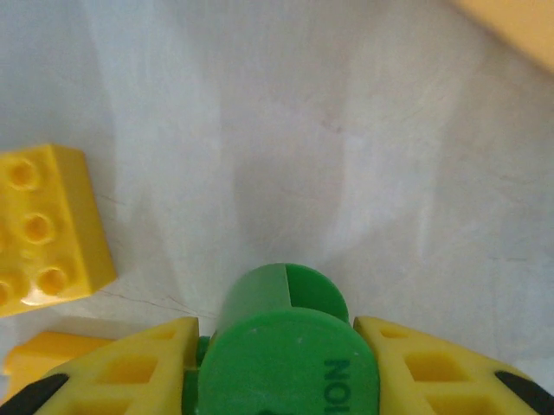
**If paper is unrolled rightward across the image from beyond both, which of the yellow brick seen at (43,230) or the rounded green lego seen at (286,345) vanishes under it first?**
the yellow brick

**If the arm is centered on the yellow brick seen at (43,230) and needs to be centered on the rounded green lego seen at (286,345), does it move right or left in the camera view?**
right

